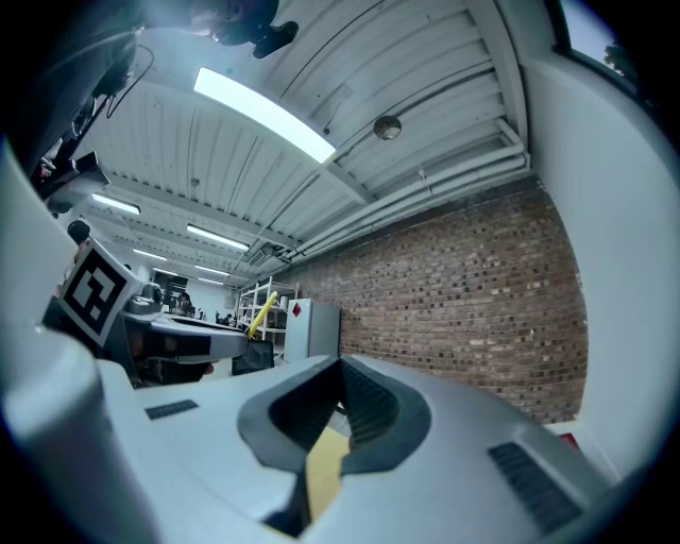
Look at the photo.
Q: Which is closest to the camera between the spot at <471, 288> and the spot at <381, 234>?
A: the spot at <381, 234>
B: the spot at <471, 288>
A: B: the spot at <471, 288>
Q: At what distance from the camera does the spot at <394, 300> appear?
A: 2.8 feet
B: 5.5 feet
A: B: 5.5 feet
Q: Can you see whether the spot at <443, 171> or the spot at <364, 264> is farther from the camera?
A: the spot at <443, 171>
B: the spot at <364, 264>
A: B: the spot at <364, 264>
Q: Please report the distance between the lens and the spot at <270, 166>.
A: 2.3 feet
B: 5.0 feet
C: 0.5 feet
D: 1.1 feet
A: B: 5.0 feet
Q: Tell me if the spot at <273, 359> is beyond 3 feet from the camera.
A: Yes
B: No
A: A: Yes
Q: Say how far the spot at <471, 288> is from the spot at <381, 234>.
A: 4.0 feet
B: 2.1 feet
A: A: 4.0 feet
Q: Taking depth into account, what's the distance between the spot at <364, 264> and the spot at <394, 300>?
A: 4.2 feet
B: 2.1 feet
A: B: 2.1 feet
